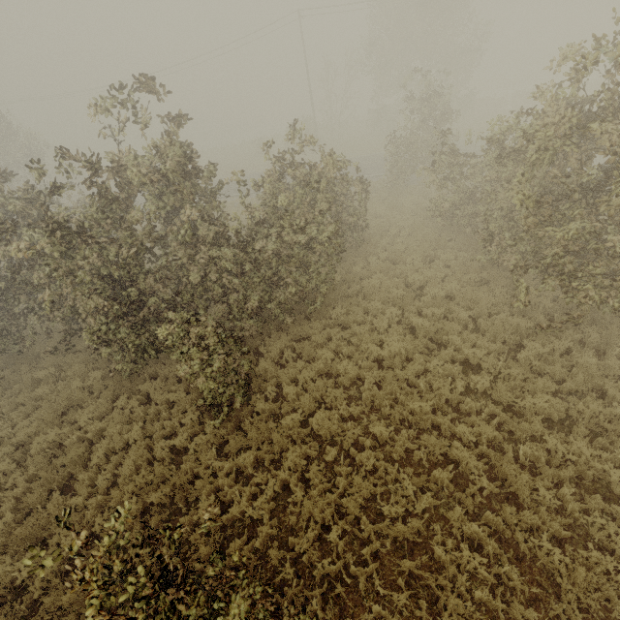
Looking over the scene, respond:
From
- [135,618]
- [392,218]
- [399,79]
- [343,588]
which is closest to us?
[135,618]

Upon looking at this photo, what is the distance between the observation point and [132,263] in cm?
847

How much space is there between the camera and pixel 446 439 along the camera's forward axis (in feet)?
21.9

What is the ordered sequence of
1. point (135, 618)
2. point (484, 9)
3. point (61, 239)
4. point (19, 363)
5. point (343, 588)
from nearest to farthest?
point (135, 618), point (343, 588), point (61, 239), point (19, 363), point (484, 9)

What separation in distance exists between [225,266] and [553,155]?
27.2 ft

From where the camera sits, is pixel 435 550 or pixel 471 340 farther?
pixel 471 340

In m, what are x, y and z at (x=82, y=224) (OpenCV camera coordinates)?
(-5.74, -2.16, 7.83)

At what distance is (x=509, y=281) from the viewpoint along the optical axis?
34.2ft

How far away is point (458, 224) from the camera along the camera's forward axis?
46.1 ft

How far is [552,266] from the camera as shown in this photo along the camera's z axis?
7.33m

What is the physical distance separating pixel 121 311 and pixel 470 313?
10236 mm

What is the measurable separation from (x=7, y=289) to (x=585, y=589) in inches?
617

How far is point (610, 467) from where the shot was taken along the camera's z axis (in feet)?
18.7

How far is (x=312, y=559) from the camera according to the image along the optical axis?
582cm

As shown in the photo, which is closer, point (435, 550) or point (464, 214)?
point (435, 550)

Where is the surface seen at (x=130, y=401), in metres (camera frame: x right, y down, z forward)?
(-5.40, 2.75, 9.31)

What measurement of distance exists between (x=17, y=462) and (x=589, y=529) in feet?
45.1

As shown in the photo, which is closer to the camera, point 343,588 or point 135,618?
point 135,618

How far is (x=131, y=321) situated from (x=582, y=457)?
11.2 meters

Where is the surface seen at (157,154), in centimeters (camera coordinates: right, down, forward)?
(-384, -391, 780)

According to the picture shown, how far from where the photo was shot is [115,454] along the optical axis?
849 cm
